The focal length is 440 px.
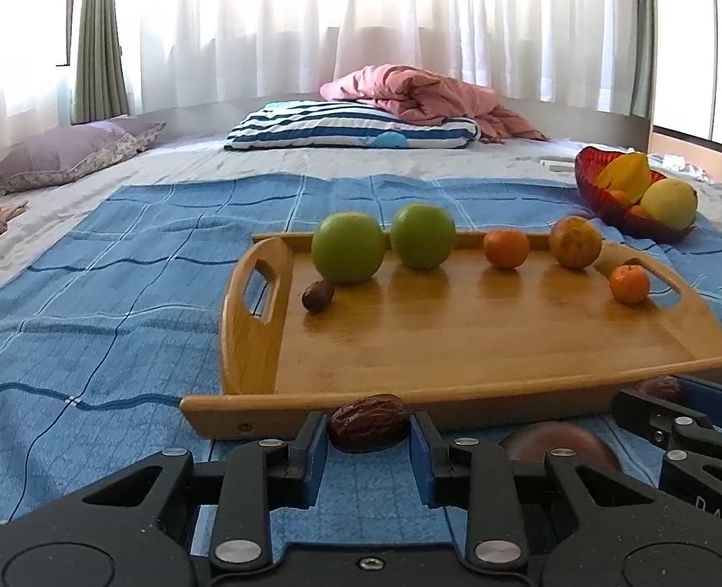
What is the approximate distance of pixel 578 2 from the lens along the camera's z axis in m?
1.414

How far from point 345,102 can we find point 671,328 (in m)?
1.206

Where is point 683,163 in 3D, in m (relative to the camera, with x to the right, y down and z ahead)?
(1.078, -0.456, 1.155)

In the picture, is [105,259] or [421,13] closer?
[105,259]

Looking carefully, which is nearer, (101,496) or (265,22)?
(101,496)

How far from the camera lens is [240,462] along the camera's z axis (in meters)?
0.089

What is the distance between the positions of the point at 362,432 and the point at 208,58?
5.818 ft

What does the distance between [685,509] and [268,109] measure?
1.436m

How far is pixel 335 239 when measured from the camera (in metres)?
0.341

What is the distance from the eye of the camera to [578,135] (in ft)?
5.498

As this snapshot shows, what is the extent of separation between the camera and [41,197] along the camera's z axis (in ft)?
2.815

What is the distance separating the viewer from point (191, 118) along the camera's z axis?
1.588 metres

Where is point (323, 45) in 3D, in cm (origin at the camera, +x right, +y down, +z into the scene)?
(-14.9, -95.5, 151.4)

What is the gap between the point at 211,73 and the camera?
1.522 m

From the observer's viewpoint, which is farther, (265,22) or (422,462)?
(265,22)

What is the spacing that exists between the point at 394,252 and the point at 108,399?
0.916ft

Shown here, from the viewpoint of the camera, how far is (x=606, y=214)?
1.816ft
